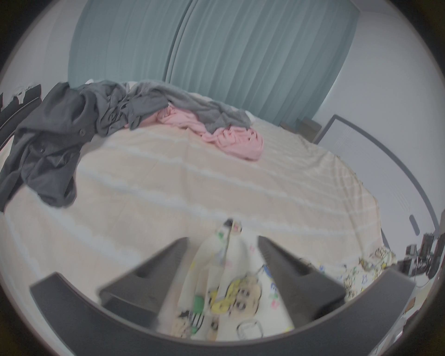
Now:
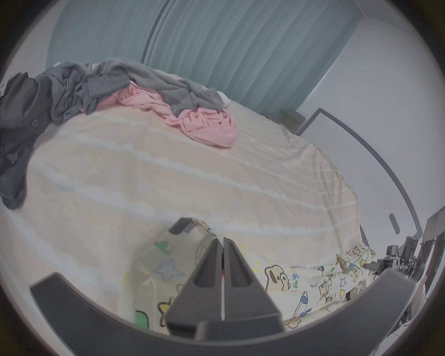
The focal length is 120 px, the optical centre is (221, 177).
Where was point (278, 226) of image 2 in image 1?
[305, 226]
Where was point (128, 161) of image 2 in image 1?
[180, 172]
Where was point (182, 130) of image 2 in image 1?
[218, 146]
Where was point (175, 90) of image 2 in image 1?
[208, 111]
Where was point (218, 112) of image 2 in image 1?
[247, 130]
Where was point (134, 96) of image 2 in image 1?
[171, 116]
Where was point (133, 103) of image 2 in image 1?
[172, 122]
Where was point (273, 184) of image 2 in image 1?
[297, 191]
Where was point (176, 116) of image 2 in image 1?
[212, 133]
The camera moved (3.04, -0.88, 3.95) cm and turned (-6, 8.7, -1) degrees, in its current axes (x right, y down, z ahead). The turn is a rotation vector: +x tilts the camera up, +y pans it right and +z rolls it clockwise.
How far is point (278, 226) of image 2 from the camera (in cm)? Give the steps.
Match in image 1: (305, 226)
Lens distortion: too large to triangulate
Depth by eye ≈ 18.7 cm
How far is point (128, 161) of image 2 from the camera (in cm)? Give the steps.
Match in image 1: (180, 172)
Lens distortion: too large to triangulate
Depth by eye ≈ 13.6 cm
